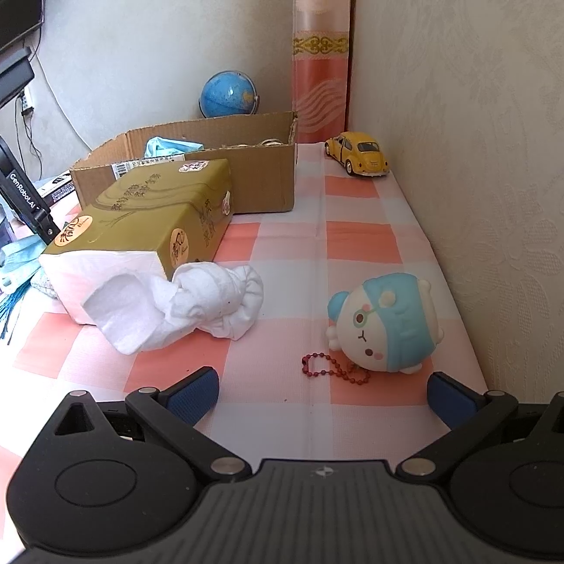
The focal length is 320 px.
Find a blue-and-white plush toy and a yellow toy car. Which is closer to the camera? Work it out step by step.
Blue-and-white plush toy: at (387, 328), depth ≈ 13.4 cm
Yellow toy car: at (358, 151), depth ≈ 34.4 cm
Comparison: 13.4 < 34.4
Answer: blue-and-white plush toy
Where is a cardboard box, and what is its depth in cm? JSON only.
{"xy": [261, 171], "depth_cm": 25.0}
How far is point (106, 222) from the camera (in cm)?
15.6
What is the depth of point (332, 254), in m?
0.235
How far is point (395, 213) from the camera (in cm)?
29.0
